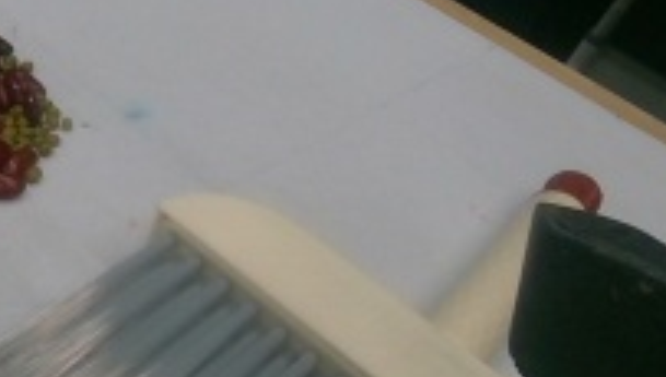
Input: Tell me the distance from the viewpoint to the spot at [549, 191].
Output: 28.8 cm
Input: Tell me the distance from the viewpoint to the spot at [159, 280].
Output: 17.6 cm
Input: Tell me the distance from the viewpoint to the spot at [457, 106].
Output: 37.0 cm
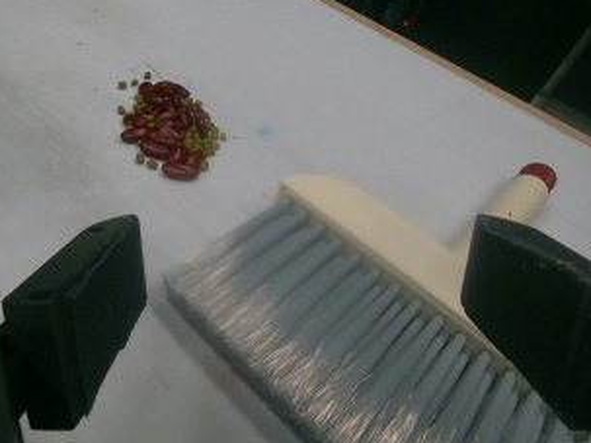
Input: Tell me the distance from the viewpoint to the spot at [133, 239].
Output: 9.0 cm
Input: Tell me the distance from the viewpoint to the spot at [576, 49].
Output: 140.1 cm
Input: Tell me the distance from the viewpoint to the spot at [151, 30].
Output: 31.5 cm
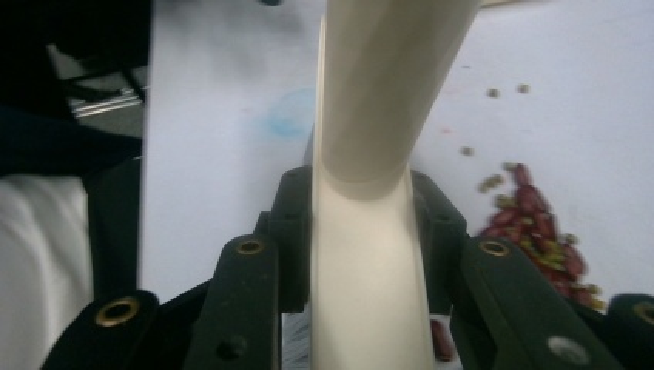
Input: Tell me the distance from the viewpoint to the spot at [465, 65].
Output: 23.4 cm
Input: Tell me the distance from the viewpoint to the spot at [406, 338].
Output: 7.1 cm
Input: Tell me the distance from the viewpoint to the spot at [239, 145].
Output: 20.7 cm
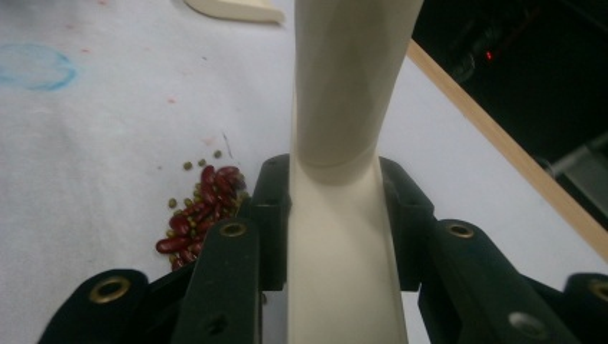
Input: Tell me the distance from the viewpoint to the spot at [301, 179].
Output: 9.4 cm
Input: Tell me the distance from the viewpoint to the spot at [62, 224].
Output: 14.9 cm
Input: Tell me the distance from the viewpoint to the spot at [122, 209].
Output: 16.3 cm
